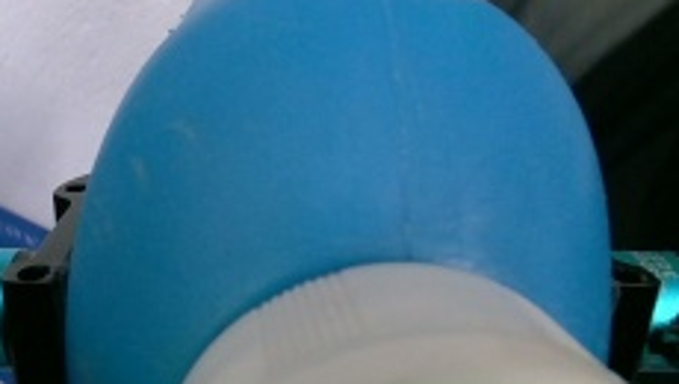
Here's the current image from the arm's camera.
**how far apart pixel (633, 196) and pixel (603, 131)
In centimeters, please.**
4.7 cm

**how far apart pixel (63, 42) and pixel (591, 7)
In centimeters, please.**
36.9 cm

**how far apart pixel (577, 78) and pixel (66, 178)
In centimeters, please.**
36.5 cm

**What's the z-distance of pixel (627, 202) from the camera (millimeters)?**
454 mm

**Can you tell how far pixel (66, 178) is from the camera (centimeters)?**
34.6 cm

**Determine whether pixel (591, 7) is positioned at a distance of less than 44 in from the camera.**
yes

